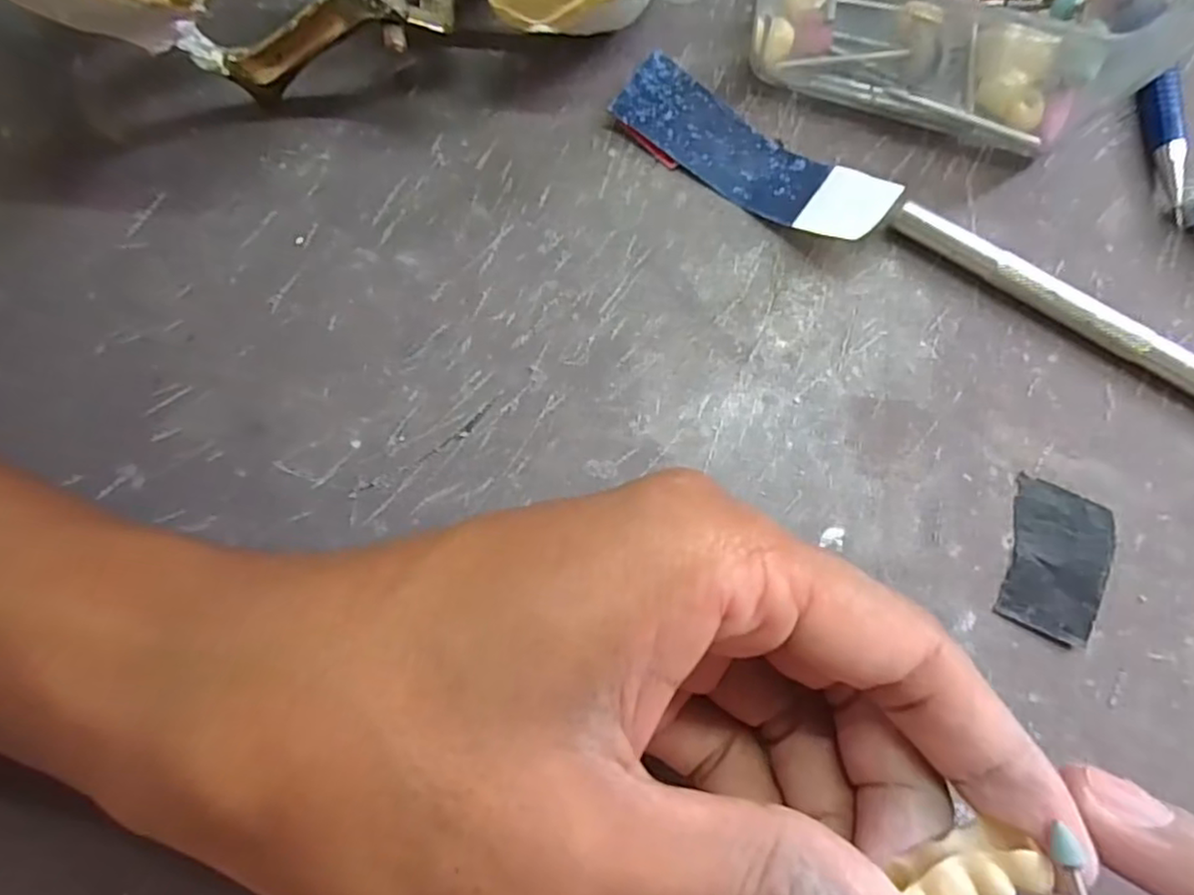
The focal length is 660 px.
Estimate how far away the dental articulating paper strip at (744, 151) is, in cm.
16.9
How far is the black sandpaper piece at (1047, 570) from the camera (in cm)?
15.3
